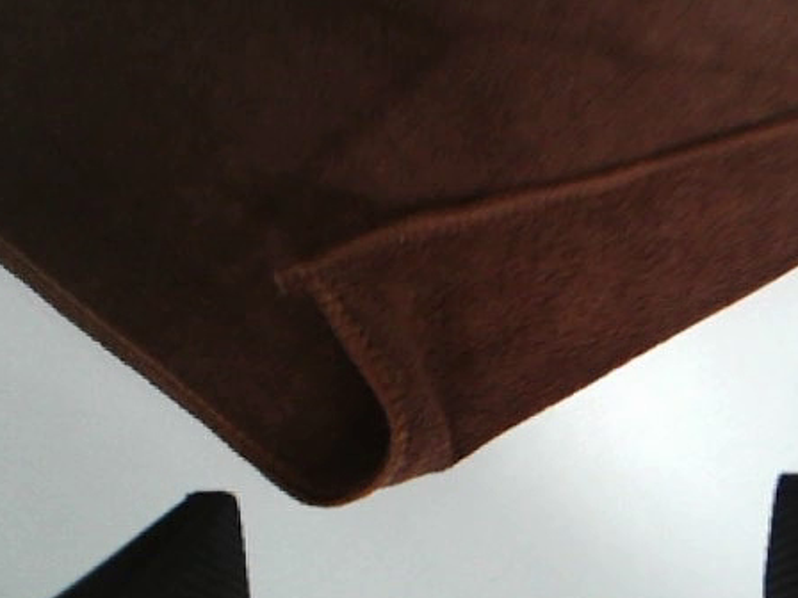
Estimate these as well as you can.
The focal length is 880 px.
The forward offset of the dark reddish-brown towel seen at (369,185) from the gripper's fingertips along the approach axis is 10.0 cm.
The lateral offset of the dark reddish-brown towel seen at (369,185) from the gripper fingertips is 2.9 cm left.
